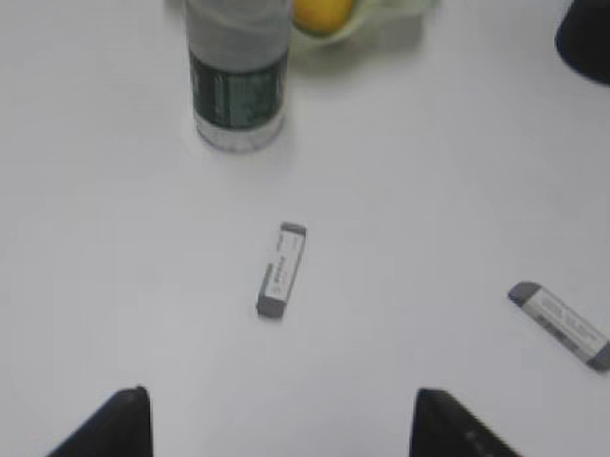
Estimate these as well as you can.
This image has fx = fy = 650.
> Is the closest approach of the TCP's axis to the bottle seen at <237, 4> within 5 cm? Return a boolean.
false
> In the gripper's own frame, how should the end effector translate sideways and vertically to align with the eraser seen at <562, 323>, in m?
right by 0.160; down by 0.089
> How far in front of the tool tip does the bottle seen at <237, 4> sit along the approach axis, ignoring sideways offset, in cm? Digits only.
26.1
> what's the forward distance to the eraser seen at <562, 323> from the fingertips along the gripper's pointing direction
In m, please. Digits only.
0.227
